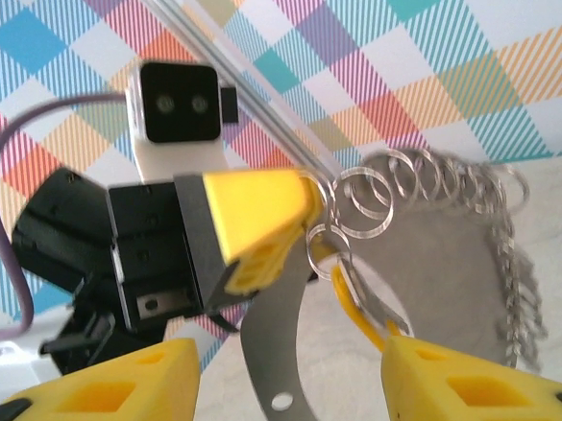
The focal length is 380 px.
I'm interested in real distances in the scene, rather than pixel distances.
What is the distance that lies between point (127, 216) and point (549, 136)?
561 millimetres

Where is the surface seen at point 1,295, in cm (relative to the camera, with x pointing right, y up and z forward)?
(-49.0, -15.0, 65.7)

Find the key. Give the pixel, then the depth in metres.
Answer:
[357,307], 0.118 metres

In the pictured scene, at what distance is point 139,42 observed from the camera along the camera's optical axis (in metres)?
0.775

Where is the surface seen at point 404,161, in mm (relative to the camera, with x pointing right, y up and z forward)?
(40, 16, 121)

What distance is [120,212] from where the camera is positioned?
6.65 inches

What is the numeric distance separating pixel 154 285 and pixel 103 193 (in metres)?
0.099

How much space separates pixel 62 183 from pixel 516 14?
485 mm

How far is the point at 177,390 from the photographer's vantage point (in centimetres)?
7.7

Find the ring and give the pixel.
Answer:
(391, 210)

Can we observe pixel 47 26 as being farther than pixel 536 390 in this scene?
Yes

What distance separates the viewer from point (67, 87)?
71.4 centimetres

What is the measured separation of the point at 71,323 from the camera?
10.47 inches

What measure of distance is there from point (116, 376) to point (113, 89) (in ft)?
2.632

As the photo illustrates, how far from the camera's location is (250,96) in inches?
34.07

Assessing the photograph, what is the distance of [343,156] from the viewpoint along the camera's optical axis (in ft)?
2.816

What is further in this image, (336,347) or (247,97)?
(247,97)

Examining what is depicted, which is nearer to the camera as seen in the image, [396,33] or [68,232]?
[68,232]

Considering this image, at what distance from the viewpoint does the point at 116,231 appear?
0.166 meters
